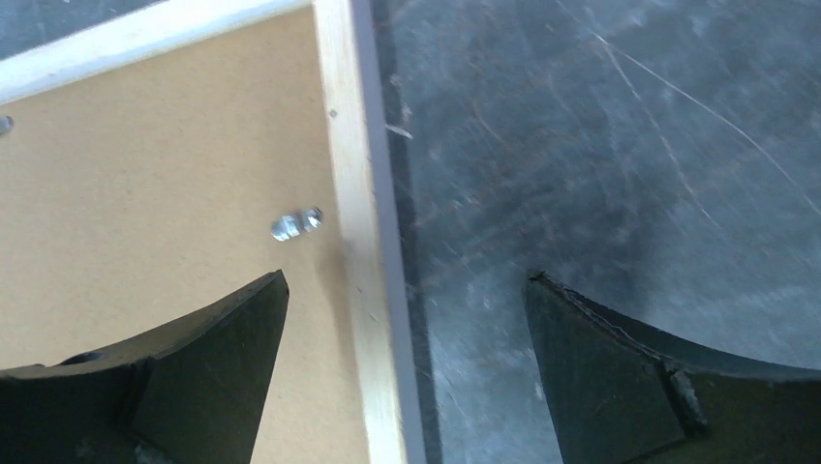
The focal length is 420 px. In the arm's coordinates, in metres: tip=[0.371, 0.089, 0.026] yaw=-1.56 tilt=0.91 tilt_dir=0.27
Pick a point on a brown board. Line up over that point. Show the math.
Brown board: at (167, 154)
Spot straight below the gripper: (417, 275)
Offset right in the picture: about -0.122 m
Offset up in the picture: about 0.053 m
Picture right, in the arm's axes = (cos(yaw), sin(yaw)) = (cos(-1.56), sin(-1.56)) = (0.011, -1.000)
Picture up, in the arm's axes = (-sin(yaw), cos(yaw)) = (1.000, 0.011)
Move = offset right * picture right + offset up * picture up = -0.122 * (0.011, -1.000) + 0.053 * (1.000, 0.011) = (0.052, 0.123) m
Target = tip + move = (0.371, 0.089) + (0.052, 0.123) = (0.423, 0.212) m
Length of the move = sqrt(0.052^2 + 0.123^2) = 0.134 m
Lined up already (within 0.02 m)? 0.134 >= 0.02, so no
